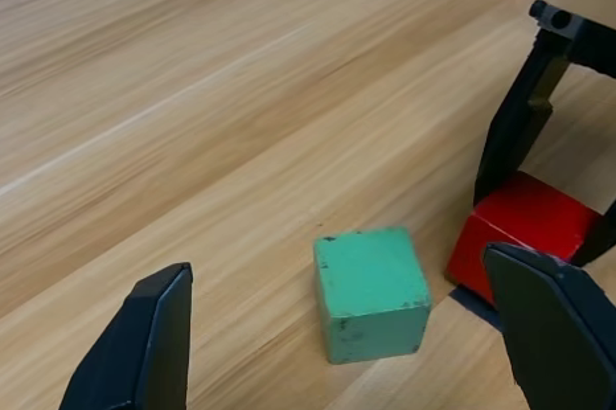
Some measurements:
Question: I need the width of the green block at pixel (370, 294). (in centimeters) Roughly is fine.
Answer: 4cm

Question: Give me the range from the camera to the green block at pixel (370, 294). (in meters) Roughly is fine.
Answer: 0.20m

